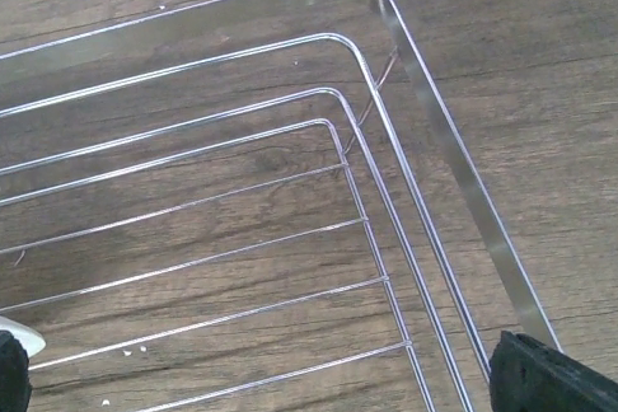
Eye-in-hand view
> fingers to the dish rack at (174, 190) how far
197 mm away.
